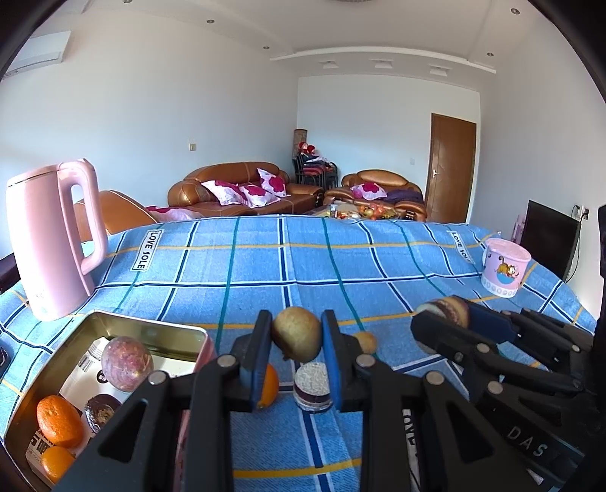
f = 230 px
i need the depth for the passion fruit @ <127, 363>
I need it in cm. 13.0 cm
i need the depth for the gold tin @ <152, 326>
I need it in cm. 17.2 cm
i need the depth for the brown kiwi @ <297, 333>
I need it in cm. 10.4 cm
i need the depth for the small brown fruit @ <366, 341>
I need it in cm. 20.3 cm
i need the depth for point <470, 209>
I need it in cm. 330.3 cm
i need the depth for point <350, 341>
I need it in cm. 9.2 cm
